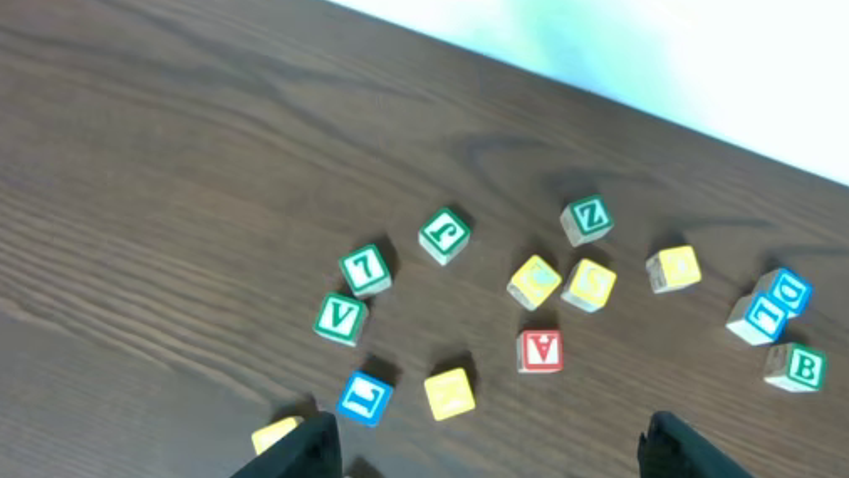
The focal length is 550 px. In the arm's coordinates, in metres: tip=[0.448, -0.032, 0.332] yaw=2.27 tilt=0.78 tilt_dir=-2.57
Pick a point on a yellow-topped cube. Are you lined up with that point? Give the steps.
Yellow-topped cube: pixel (447, 386)
Spot straight below the gripper: (426, 429)
Gap right in the image ~ 0.013 m
Gap up in the image ~ 0.030 m
Image right, in the arm's axes = (cos(yaw), sin(yaw)) = (cos(2.27), sin(2.27)) = (-0.644, 0.765)
Image up, in the arm's axes = (-sin(yaw), cos(yaw)) = (-0.765, -0.644)
Move = gap right * image right + gap up * image up = 0.013 * (-0.644, 0.765) + 0.030 * (-0.765, -0.644) = (-0.031, -0.009) m
Target = tip + move = (0.448, -0.032) + (-0.031, -0.009) = (0.417, -0.041) m
Length of the move = sqrt((-0.031)**2 + (-0.009)**2) = 0.032 m
Lined up (within 0.02 m)? 0.032 >= 0.02, so no
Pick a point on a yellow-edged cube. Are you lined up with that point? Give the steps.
Yellow-edged cube: pixel (537, 280)
Spot straight below the gripper: (426, 429)
Gap right in the image ~ 0.080 m
Gap up in the image ~ 0.111 m
Image right, in the arm's axes = (cos(yaw), sin(yaw)) = (cos(2.27), sin(2.27)) = (-0.644, 0.765)
Image up, in the arm's axes = (-sin(yaw), cos(yaw)) = (-0.765, -0.644)
Move = gap right * image right + gap up * image up = 0.080 * (-0.644, 0.765) + 0.111 * (-0.765, -0.644) = (-0.136, -0.010) m
Target = tip + move = (0.448, -0.032) + (-0.136, -0.010) = (0.312, -0.042) m
Length of the move = sqrt((-0.136)**2 + (-0.010)**2) = 0.136 m
Lined up (within 0.02 m)? 0.136 >= 0.02, so no
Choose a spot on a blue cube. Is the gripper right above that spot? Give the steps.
Blue cube: pixel (366, 398)
Spot straight below the gripper: (426, 429)
Gap right in the image ~ -0.044 m
Gap up in the image ~ 0.020 m
Image right, in the arm's axes = (cos(yaw), sin(yaw)) = (cos(2.27), sin(2.27)) = (-0.644, 0.765)
Image up, in the arm's axes = (-sin(yaw), cos(yaw)) = (-0.765, -0.644)
Move = gap right * image right + gap up * image up = -0.044 * (-0.644, 0.765) + 0.020 * (-0.765, -0.644) = (0.013, -0.047) m
Target = tip + move = (0.448, -0.032) + (0.013, -0.047) = (0.461, -0.079) m
Length of the move = sqrt(0.013**2 + (-0.047)**2) = 0.049 m
Lined up (within 0.02 m)? 0.049 >= 0.02, so no
